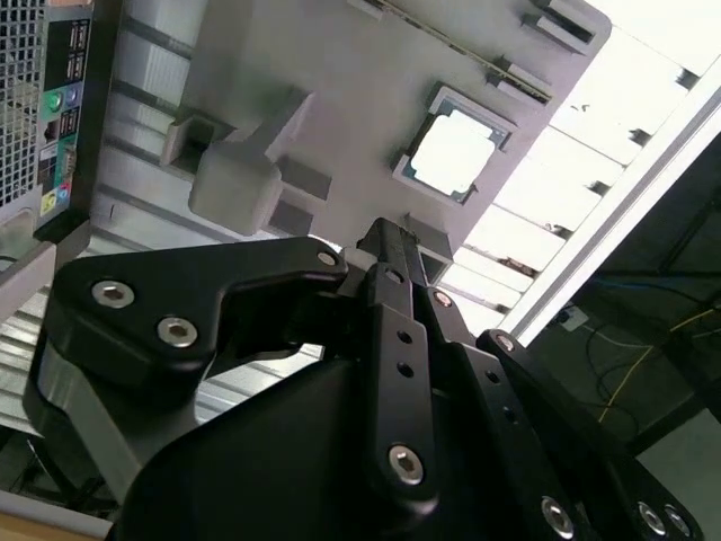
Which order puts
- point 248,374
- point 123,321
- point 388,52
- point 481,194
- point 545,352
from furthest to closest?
1. point 545,352
2. point 248,374
3. point 481,194
4. point 388,52
5. point 123,321

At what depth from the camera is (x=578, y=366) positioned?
1.496 meters

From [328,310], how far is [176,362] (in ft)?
0.156

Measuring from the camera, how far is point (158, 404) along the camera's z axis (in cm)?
6.9

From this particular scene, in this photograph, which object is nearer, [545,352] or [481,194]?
[481,194]

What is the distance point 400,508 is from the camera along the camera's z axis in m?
0.057

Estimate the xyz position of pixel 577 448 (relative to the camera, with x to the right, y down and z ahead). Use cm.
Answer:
(4.5, 3.7, 9.2)

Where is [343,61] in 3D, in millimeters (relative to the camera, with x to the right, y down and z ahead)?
(-10, -126, 271)

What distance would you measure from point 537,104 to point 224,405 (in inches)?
15.07

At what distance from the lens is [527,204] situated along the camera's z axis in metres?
0.322

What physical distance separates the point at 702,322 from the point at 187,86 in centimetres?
160.3

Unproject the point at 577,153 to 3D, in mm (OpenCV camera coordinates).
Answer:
(149, -78, 301)

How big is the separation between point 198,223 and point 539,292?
27.6cm

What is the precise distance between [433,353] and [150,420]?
64 mm

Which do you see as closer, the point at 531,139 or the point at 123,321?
the point at 123,321

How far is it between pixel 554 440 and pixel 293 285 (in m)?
0.067

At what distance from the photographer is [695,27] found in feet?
0.852

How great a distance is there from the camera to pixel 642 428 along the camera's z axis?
1657 mm

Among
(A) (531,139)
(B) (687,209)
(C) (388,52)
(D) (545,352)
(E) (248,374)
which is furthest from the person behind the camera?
(D) (545,352)

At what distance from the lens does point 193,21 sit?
0.268 m

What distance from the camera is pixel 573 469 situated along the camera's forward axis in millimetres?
91

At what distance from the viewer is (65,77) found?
254 millimetres

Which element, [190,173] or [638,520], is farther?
[190,173]
